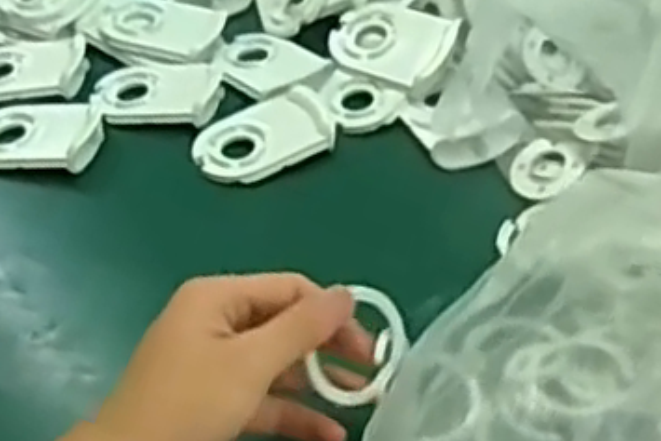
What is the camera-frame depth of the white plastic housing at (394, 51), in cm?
71.6
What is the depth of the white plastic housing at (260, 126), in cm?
67.4
